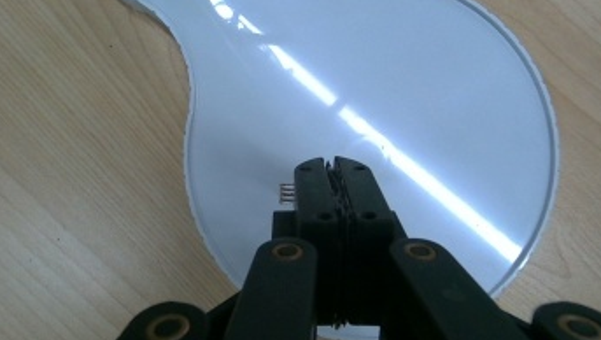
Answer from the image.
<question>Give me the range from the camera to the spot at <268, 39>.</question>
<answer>Approx. 17.6 centimeters.</answer>
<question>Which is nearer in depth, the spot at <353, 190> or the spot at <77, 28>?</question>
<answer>The spot at <353, 190>.</answer>
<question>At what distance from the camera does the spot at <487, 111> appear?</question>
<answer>Approx. 17.3 centimeters.</answer>
